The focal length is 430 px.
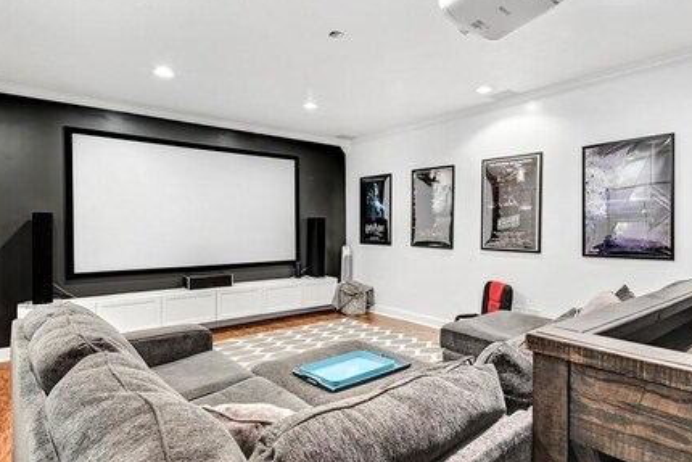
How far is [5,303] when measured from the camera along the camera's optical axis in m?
4.36

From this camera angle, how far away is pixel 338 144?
6.62 meters

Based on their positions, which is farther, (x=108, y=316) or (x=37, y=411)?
(x=108, y=316)

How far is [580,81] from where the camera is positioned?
376 centimetres

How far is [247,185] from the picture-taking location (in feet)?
19.3

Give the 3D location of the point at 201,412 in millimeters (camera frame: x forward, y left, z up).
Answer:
(1015, 324, -415)

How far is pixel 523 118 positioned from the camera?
430cm

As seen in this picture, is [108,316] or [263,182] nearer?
[108,316]

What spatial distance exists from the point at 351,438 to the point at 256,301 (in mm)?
4791

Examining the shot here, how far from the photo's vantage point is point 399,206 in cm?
581

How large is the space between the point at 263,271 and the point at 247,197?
3.40 ft

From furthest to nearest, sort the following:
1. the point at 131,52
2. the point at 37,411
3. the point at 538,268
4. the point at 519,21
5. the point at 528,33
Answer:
the point at 538,268
the point at 131,52
the point at 528,33
the point at 519,21
the point at 37,411

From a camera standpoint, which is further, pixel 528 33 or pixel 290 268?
pixel 290 268

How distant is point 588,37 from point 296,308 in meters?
4.48

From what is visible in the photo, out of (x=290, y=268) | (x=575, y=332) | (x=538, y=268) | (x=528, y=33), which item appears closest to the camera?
(x=575, y=332)

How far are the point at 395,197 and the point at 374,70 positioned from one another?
2.47 meters

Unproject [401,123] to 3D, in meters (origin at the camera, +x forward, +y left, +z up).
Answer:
(5.54, -0.74, 1.40)

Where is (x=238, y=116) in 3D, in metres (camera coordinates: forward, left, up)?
(5.35, 1.27, 1.39)

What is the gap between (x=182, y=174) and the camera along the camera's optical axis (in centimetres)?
536

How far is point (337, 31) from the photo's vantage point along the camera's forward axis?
2928mm

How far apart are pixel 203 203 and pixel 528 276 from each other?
3899 mm

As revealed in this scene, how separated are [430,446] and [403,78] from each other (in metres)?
3.41

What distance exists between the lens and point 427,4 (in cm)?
251
